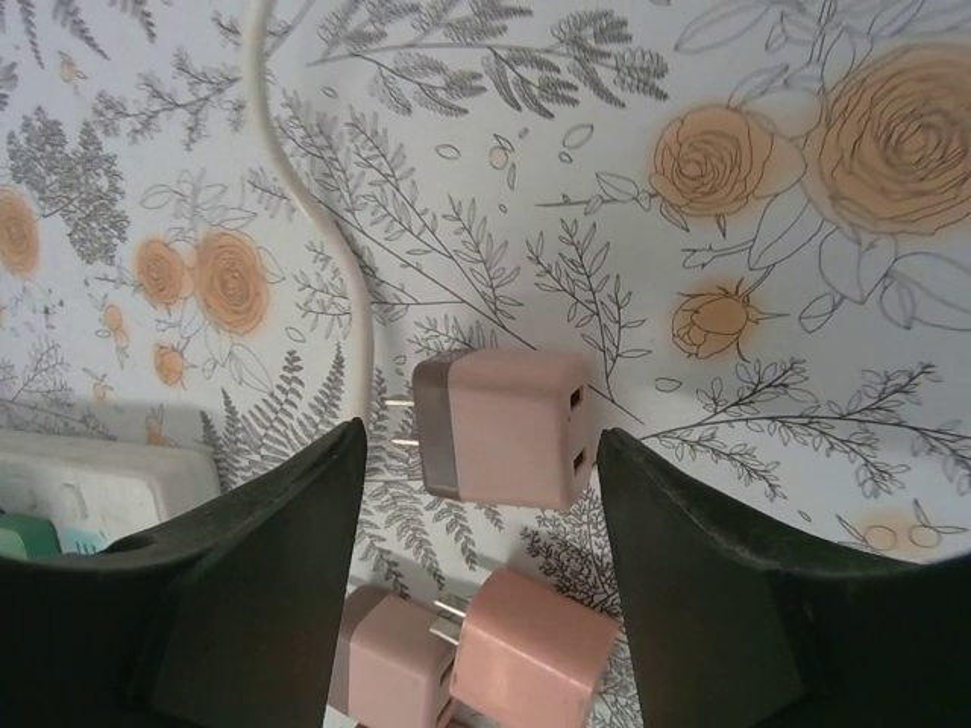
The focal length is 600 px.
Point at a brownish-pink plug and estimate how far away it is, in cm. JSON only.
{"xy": [504, 416], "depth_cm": 15.6}
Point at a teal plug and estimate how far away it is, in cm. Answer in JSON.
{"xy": [28, 537], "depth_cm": 26.6}
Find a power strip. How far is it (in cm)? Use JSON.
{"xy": [102, 492], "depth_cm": 24.6}
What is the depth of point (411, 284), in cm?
19.1
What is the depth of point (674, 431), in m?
0.16
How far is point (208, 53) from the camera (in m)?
0.21
